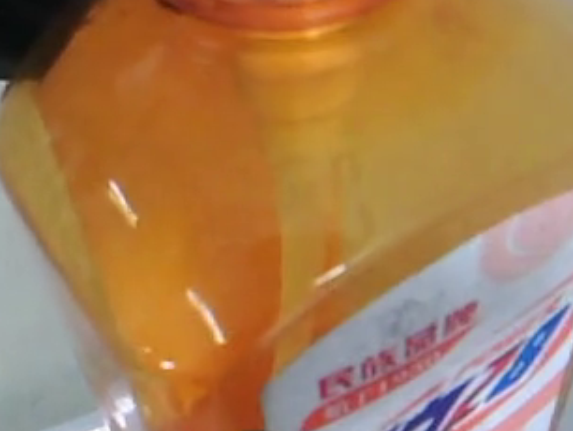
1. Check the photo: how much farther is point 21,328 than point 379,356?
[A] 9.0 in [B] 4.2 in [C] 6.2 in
[A]
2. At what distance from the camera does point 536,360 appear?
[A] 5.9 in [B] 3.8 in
[A]
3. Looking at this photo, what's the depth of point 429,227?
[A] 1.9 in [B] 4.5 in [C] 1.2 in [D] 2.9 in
[B]
